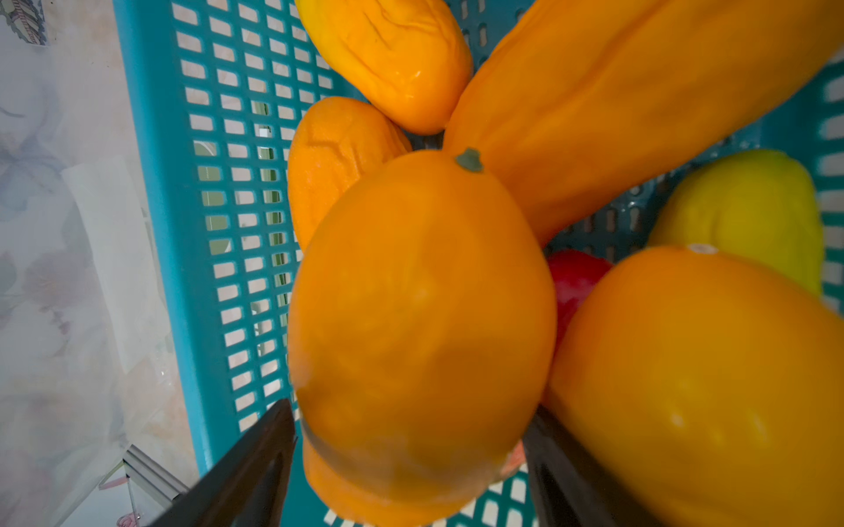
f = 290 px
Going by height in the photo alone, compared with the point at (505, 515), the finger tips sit higher.
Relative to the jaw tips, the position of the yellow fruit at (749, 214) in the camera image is higher.
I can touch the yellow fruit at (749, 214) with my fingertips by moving 10 centimeters right, 6 centimeters up and 2 centimeters forward.
